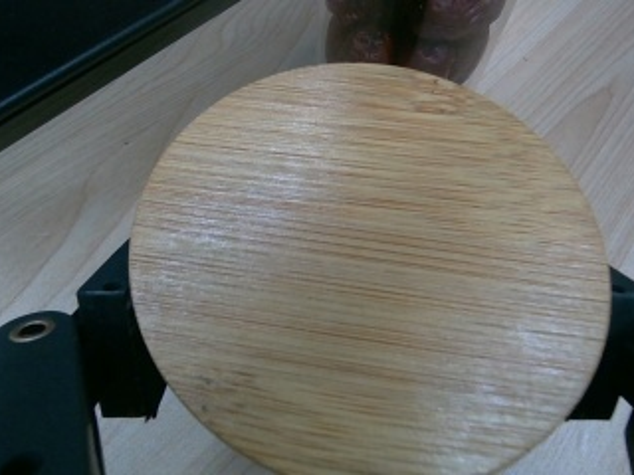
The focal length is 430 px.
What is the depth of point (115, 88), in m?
0.20
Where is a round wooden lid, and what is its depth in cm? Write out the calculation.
Pixel: (369, 268)
Edge pixels: (129, 269), (607, 269)
Span in the image = 607 - 129 = 478 px
True span: about 7.0 cm
Depth = focal length * true span / span in the image = 430 * 7.0 / 478 = 6.3 cm
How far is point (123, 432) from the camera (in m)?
0.14
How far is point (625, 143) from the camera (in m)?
0.19
